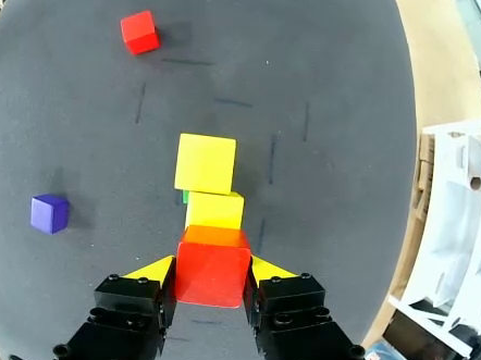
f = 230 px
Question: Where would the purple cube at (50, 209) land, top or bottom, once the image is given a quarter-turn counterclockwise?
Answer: bottom

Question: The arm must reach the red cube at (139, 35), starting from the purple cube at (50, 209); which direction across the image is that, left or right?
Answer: right

